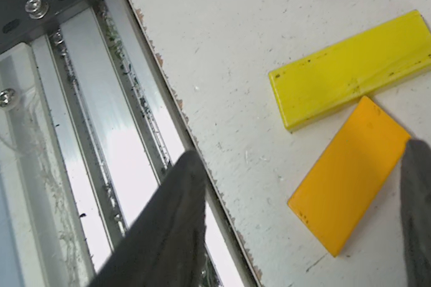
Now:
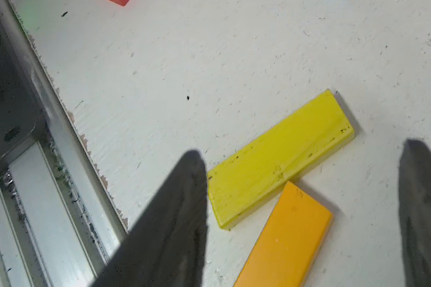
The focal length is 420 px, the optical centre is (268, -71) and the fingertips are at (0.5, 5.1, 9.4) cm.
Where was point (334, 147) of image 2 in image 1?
[417, 71]
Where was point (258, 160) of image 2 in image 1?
[332, 68]
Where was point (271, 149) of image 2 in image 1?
[347, 60]
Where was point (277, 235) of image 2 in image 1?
[347, 149]
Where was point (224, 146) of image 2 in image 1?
[291, 48]
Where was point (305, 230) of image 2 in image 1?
[380, 149]
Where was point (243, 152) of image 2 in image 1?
[315, 57]
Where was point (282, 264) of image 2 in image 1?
[351, 180]
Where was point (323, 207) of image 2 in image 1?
[401, 129]
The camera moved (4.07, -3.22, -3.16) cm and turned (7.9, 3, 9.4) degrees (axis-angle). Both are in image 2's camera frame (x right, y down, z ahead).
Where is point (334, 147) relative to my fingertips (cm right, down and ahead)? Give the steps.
Same point in image 1: (417, 71)
Lens distortion: small
With the camera's turn undone = (417, 71) rotated by (-7.9, -3, -9.4) degrees = (427, 109)
Parallax in x = 427 − 334 = 93 px
Pixels from centre = 427 − 268 = 159 px
Depth = (focal length × move right − pixels from centre × move ahead) ÷ parallax = (420 × 4.07 − 159 × (-3.16)) ÷ 93 = (1709.4 − (-502.44)) ÷ 93 = 2211.84 ÷ 93 = 23.8 cm
Right of the camera ≈ 3.7 cm
Down from the camera ≈ 11.5 cm
From the fingertips = (right, down, depth) − fingertips = (3.7, 11.5, 23.8) − (0.5, 5.1, 9.4) = (3.2, 6.4, 14.4) cm
Between the fingers? no
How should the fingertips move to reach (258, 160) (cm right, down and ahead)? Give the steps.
Same point in image 1: (332, 68)
Lens distortion: small
With the camera's turn undone = (332, 68) rotated by (-7.9, -3, -9.4) degrees = (340, 123)
Parallax in x = 340 − 258 = 82 px
Pixels from centre = 340 − 268 = 72 px
Depth = (focal length × move right − pixels from centre × move ahead) ÷ parallax = (420 × 4.07 − 72 × (-3.16)) ÷ 82 = (1709.4 − (-227.52)) ÷ 82 = 1936.92 ÷ 82 = 23.6 cm
Right of the camera ≈ -0.6 cm
Down from the camera ≈ 12.1 cm
From the fingertips = (right, down, depth) − fingertips = (-0.6, 12.1, 23.6) − (0.5, 5.1, 9.4) = (-1.1, 7.0, 14.2) cm
Between the fingers? no
